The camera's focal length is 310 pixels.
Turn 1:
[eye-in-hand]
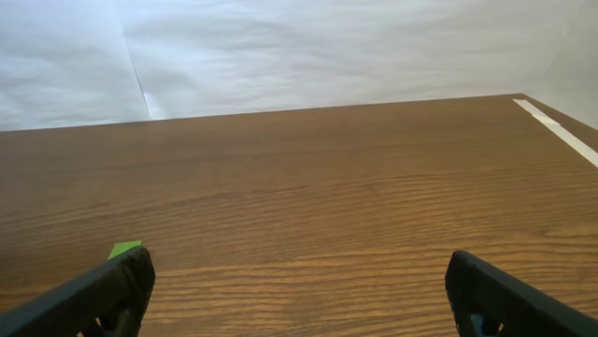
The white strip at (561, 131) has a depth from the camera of 20.1 inches.
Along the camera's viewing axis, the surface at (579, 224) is 13.4 inches out.
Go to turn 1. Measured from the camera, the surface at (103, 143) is 21.2 inches away.
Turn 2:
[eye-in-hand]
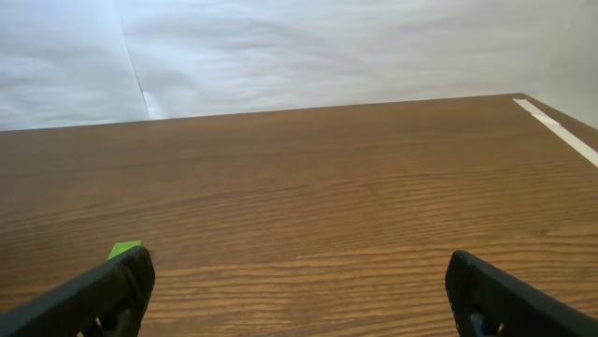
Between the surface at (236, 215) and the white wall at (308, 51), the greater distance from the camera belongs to the white wall at (308, 51).
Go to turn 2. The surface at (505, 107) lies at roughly 23.5 inches from the camera.
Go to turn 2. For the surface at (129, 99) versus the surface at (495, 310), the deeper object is the surface at (129, 99).
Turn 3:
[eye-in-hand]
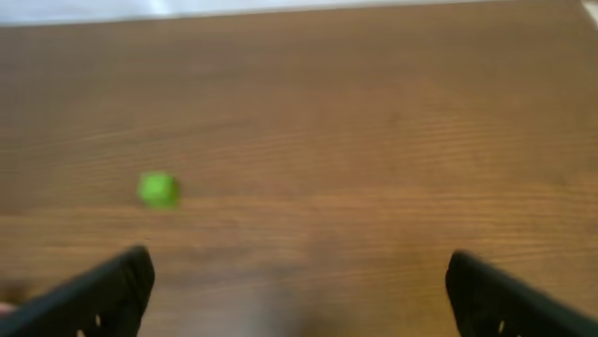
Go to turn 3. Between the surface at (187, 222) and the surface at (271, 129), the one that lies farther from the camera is the surface at (271, 129).
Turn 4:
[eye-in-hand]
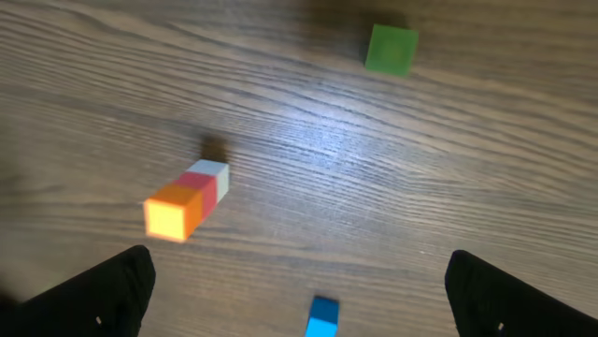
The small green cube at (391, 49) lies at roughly 7.4 inches from the camera.
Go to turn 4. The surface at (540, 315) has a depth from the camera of 2.4 inches.
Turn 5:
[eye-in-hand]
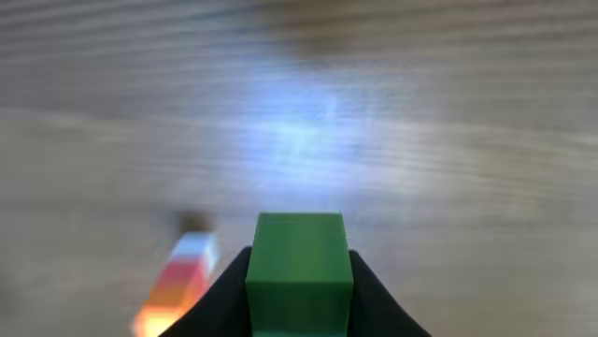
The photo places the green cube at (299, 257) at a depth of 3.3 inches.
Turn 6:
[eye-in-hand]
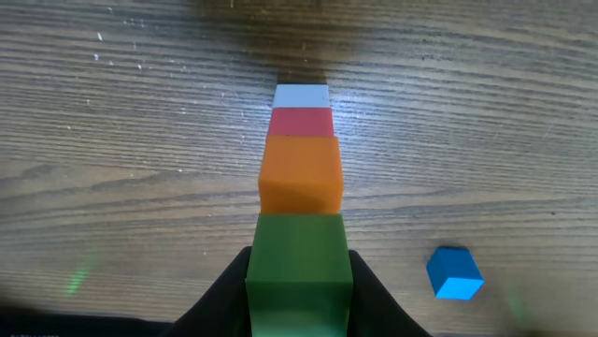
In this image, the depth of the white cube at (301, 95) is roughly 5.6 inches.
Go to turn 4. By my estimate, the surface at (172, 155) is 10.6 inches from the camera.
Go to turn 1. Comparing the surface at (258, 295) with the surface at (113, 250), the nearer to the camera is the surface at (258, 295).
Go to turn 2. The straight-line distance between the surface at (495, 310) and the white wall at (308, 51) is 22.1 inches.
